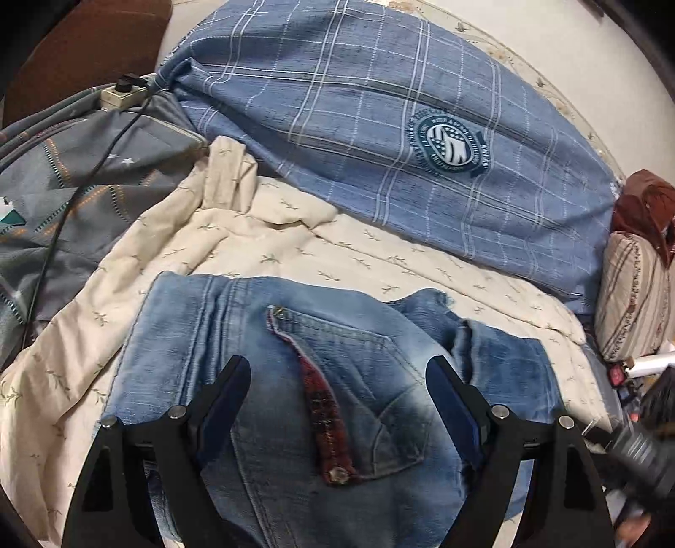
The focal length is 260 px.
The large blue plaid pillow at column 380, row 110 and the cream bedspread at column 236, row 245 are 311 mm apart.
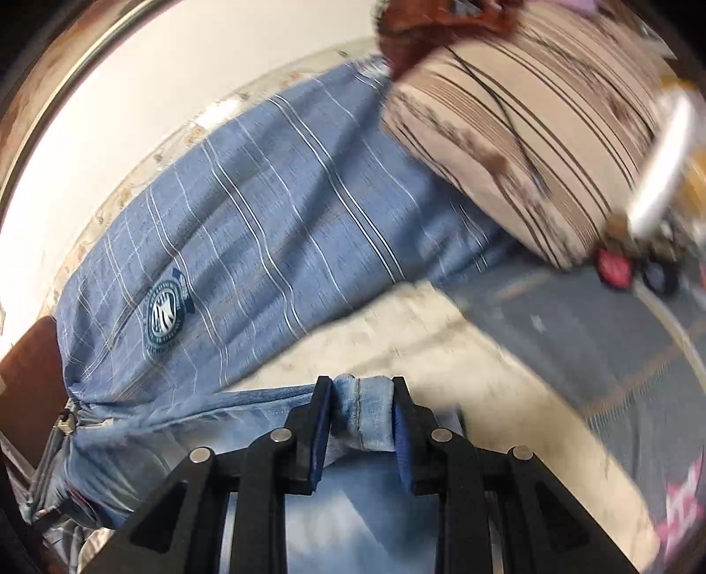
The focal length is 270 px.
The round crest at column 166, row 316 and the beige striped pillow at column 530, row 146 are 611 mm apart.
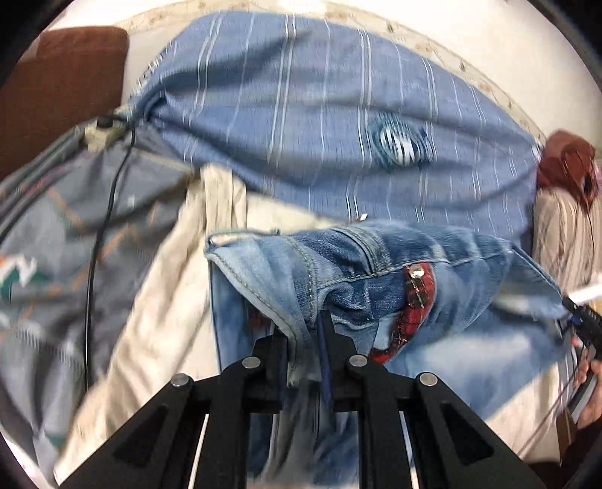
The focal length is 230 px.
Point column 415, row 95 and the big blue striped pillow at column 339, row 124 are 196 mm apart.
